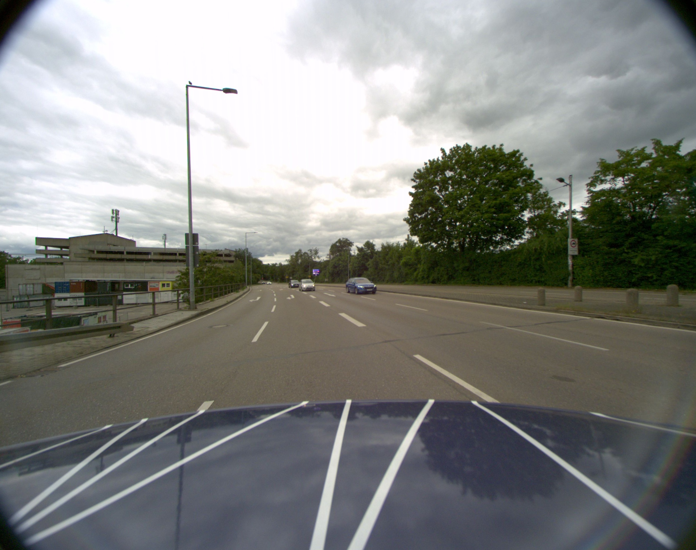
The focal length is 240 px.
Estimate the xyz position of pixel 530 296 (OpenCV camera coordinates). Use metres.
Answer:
(11.48, 1.17, 15.52)

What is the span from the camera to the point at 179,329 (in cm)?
885

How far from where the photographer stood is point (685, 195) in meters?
13.5

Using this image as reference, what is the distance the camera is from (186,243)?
1213cm

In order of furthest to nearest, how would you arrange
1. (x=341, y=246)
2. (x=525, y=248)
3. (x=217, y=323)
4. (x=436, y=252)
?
1. (x=341, y=246)
2. (x=436, y=252)
3. (x=525, y=248)
4. (x=217, y=323)

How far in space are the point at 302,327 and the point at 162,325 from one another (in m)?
5.55

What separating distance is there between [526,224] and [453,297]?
13638 mm

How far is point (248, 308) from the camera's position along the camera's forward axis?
1458 centimetres

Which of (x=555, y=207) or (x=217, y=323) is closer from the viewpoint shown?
(x=217, y=323)

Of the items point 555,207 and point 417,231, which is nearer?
point 555,207

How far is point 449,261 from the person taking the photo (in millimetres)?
31444

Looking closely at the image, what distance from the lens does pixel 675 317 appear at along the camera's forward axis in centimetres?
717

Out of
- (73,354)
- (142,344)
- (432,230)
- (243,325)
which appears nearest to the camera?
(73,354)

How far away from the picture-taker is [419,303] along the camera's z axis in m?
13.9

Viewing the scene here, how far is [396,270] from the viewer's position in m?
40.8

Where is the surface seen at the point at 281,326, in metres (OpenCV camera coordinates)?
(-2.44, 1.73, 8.71)

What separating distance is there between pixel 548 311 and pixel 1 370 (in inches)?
582

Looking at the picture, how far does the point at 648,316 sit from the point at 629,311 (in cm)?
75

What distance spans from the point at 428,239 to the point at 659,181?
52.3 ft

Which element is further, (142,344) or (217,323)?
(217,323)

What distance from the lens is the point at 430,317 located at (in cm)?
933

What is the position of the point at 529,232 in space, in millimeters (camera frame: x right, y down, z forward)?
(16593, -4156, 22541)

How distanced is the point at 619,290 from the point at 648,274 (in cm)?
161
